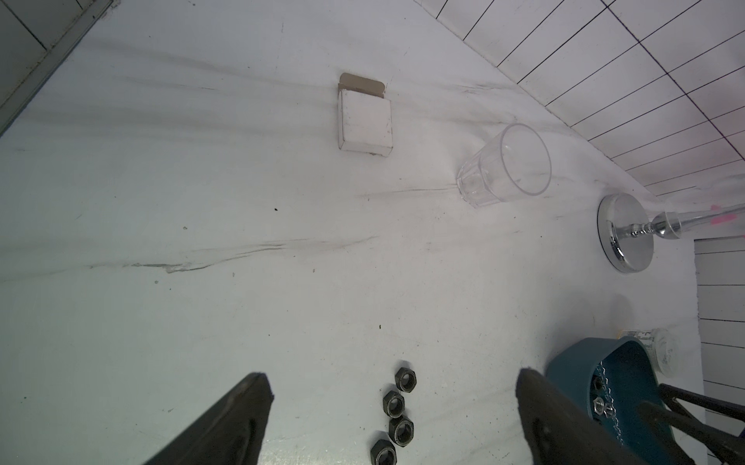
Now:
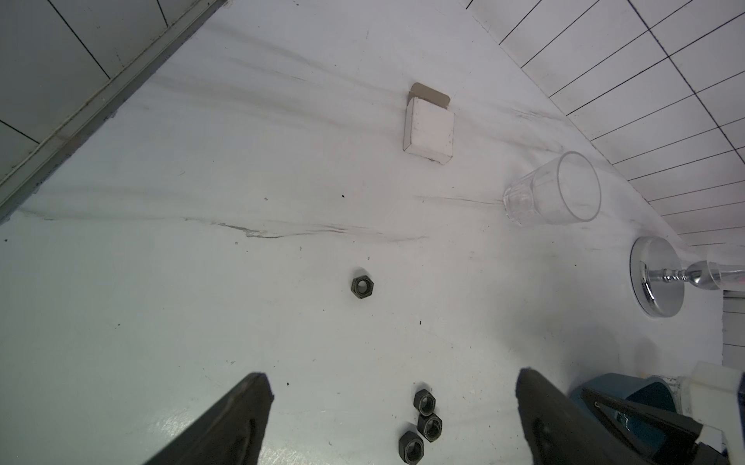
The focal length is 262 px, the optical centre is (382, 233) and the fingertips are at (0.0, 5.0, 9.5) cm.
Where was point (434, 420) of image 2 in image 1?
[406, 424]
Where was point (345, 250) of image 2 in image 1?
[286, 267]
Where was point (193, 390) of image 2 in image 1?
[126, 449]
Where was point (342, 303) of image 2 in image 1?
[289, 323]
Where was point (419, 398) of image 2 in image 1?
[387, 401]
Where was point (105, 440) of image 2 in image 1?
out of view
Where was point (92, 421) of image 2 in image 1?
out of view
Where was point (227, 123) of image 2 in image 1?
[128, 152]
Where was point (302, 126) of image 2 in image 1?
[218, 141]
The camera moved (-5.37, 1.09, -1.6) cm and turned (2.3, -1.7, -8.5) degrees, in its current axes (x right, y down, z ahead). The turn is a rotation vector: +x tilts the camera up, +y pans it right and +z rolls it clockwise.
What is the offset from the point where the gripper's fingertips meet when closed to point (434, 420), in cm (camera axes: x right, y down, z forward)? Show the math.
Same point in image 1: (406, 424)
Lens distortion: small
Without the rotation = (406, 424) rotated by (-2.3, 1.7, 8.5) degrees = (384, 443)
Shift in x = 384 - 434 = -50 px
Pixels from centre = 384 - 382 = 2 px
Depth = (focal length * move right - pixels from centre * move ahead) / shift = (262 * (-5.37) - 2 * (-1.6)) / (-50) = (-1406.94 - (-3.2)) / (-50) = -1403.74 / (-50) = 28.1 cm
Right of the camera: about 5.6 cm
Down from the camera: about 18.8 cm
From the fingertips = (right, down, depth) - fingertips = (5.6, 18.8, 28.1) - (0.0, 5.0, 9.5) = (5.6, 13.8, 18.6) cm
Would the fingertips close on that exact spot? no
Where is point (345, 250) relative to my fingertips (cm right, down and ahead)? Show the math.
Same point in image 1: (286, 267)
Lens distortion: small
Without the rotation = (286, 267) rotated by (-2.3, 1.7, 8.5) degrees = (290, 263)
Shift in x = 290 - 345 = -55 px
Pixels from centre = 290 - 382 = -92 px
Depth = (focal length * move right - pixels from centre * move ahead) / shift = (262 * (-5.37) - (-92) * (-1.6)) / (-55) = (-1406.94 - 147.2) / (-55) = -1554.14 / (-55) = 28.3 cm
Right of the camera = (x - centre x) * depth / focal length = (345 - 382) * 28.3 / 262 = -4.0 cm
Down from the camera = (y - centre y) * depth / focal length = (250 - 233) * 28.3 / 262 = 1.8 cm
From the fingertips = (right, down, depth) - fingertips = (-4.0, 1.8, 28.3) - (0.0, 5.0, 9.5) = (-4.0, -3.2, 18.8) cm
Would the fingertips close on that exact spot? no
